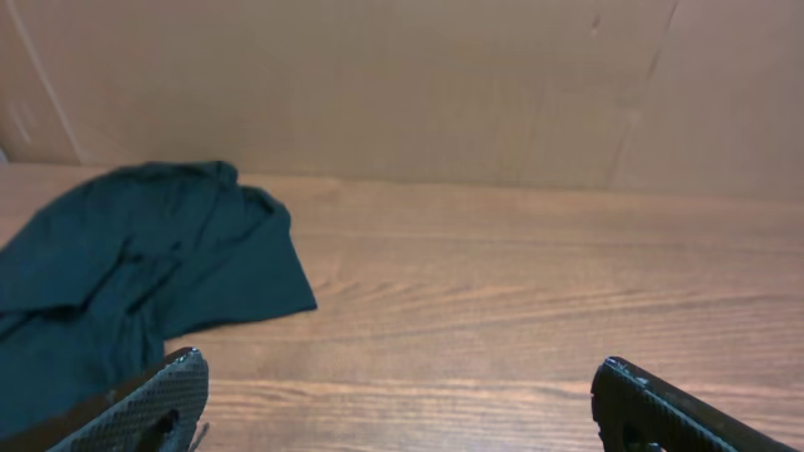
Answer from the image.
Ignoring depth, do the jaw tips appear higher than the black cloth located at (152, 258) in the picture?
no

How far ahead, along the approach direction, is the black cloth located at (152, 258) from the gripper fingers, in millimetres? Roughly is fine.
266 mm

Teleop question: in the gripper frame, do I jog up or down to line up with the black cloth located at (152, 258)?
down

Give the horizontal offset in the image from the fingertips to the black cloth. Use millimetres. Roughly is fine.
left 242 mm

